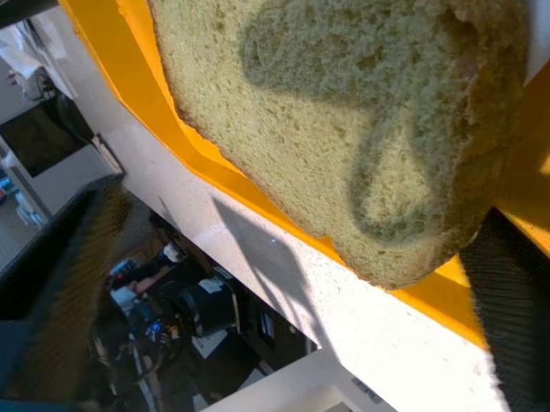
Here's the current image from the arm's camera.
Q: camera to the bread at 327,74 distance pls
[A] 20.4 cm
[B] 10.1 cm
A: [B] 10.1 cm
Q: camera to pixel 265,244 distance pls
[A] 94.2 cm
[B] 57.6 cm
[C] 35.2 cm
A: [C] 35.2 cm
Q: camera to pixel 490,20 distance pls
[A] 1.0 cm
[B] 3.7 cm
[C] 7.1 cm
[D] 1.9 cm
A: [C] 7.1 cm
